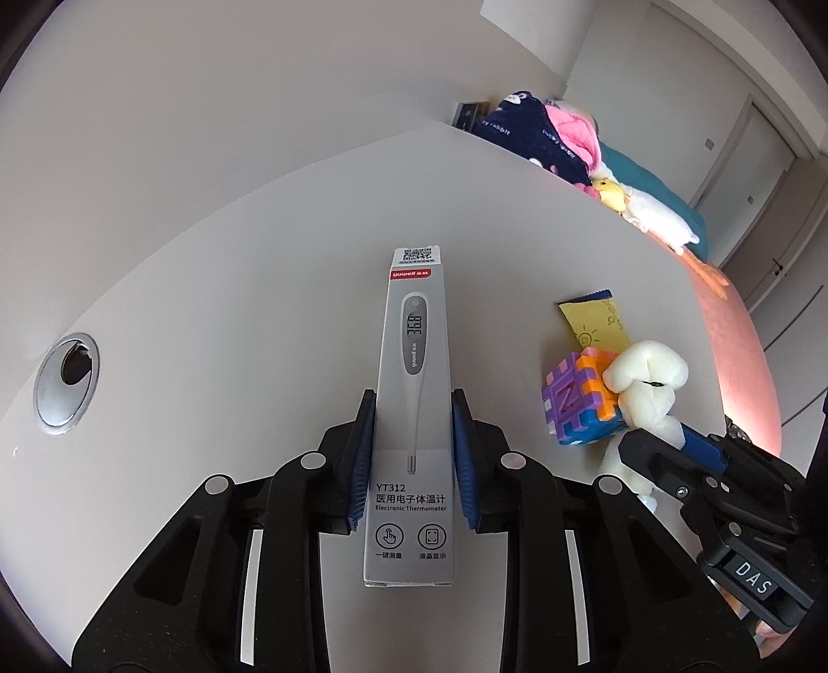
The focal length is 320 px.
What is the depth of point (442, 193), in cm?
28.5
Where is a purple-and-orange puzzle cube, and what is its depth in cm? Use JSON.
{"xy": [575, 405], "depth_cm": 13.9}
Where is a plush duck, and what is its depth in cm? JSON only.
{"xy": [658, 211], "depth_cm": 121.2}
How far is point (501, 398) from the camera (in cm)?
16.3
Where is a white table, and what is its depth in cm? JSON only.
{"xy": [234, 310], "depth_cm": 15.4}
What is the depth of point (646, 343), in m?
0.117
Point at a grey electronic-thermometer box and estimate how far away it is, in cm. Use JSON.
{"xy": [414, 321], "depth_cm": 13.4}
